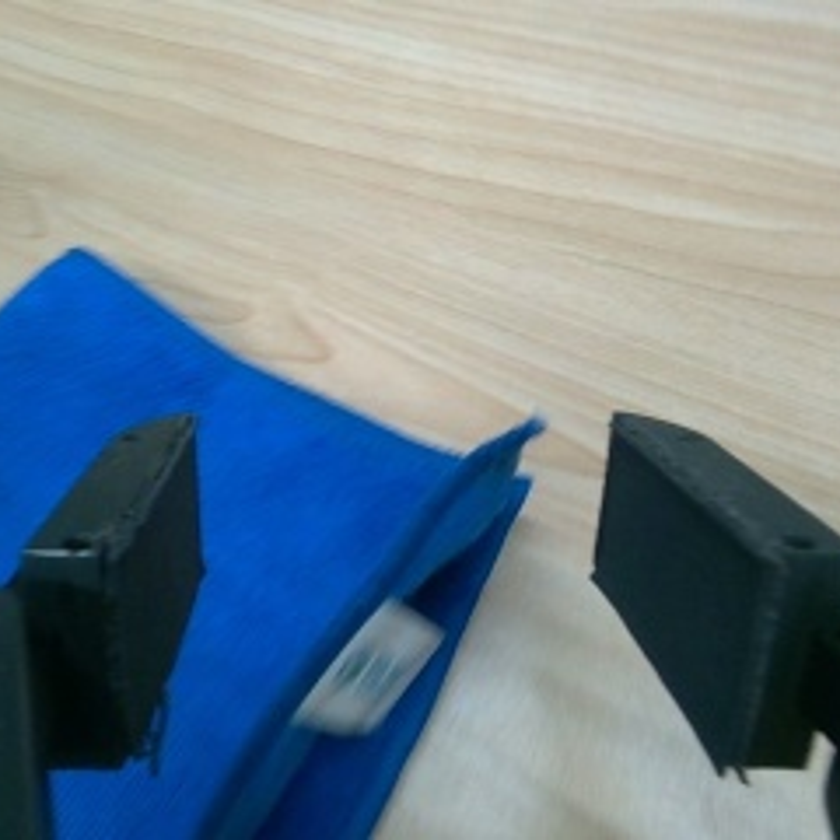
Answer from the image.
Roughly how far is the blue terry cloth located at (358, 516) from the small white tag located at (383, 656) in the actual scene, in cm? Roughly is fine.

3 cm

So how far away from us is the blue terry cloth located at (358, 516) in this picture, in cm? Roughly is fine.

16 cm

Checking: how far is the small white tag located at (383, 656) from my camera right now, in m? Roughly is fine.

0.13 m

